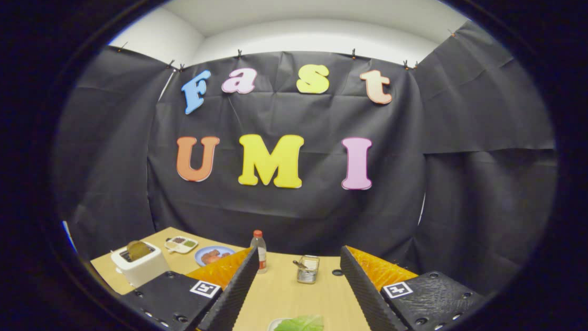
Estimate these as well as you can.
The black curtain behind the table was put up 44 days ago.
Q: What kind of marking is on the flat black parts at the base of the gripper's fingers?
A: Each one has a square black-and-white marker that looks like a fiducial tag.
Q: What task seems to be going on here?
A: A two-fingered gripper is held over a table of assorted items, perhaps about to pick one up, though the exact task isn't clear.
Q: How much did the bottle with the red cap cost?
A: Can't tell from the photo.
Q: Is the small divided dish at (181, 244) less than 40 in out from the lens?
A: yes
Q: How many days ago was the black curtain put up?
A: 44 days ago
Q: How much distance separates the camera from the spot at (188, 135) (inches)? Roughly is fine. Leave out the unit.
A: 37
